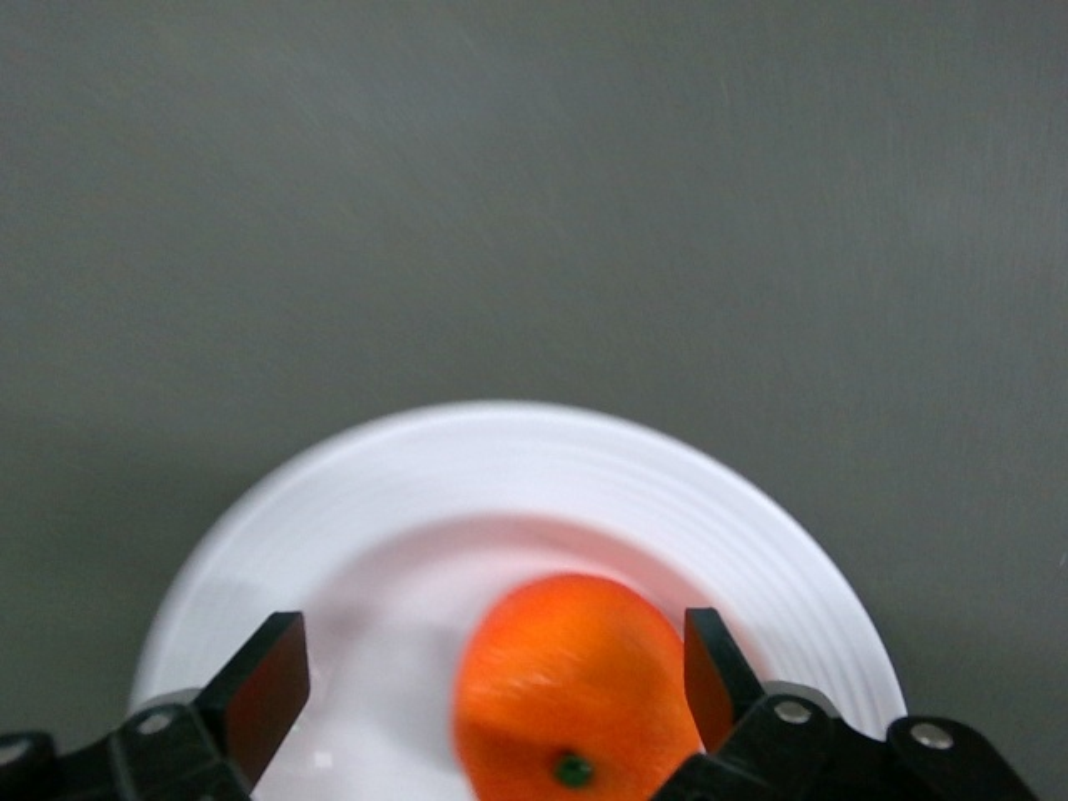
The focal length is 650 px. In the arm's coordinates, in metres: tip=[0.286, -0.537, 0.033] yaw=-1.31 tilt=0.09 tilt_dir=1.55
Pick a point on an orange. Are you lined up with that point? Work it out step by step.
Orange: pixel (569, 713)
Going straight down, the gripper lands at: (498, 652)
Offset right in the picture ≈ 0.019 m
Offset up in the picture ≈ -0.010 m
Picture right, in the arm's axes = (cos(yaw), sin(yaw)) = (cos(-1.31), sin(-1.31)) = (0.258, -0.966)
Picture up, in the arm's axes = (-sin(yaw), cos(yaw)) = (0.966, 0.258)
Move = offset right * picture right + offset up * picture up = 0.019 * (0.258, -0.966) + (-0.010) * (0.966, 0.258) = (-0.005, -0.021) m
New position = tip + move = (0.286, -0.537) + (-0.005, -0.021) = (0.281, -0.558) m
Distance to move = sqrt((-0.005)^2 + (-0.021)^2) = 0.022 m
Lined up (within 0.02 m)? 0.022 >= 0.02, so no
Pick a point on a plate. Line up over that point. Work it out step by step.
Plate: pixel (397, 526)
Going straight down, the gripper lands at: (498, 652)
Offset right in the picture ≈ -0.035 m
Offset up in the picture ≈ 0.025 m
Picture right, in the arm's axes = (cos(yaw), sin(yaw)) = (cos(-1.31), sin(-1.31)) = (0.258, -0.966)
Picture up, in the arm's axes = (-sin(yaw), cos(yaw)) = (0.966, 0.258)
Move = offset right * picture right + offset up * picture up = -0.035 * (0.258, -0.966) + 0.025 * (0.966, 0.258) = (0.015, 0.040) m
New position = tip + move = (0.286, -0.537) + (0.015, 0.040) = (0.301, -0.497) m
Distance to move = sqrt(0.015^2 + 0.040^2) = 0.043 m
Already lined up (within 0.02 m)? 0.043 >= 0.02, so no
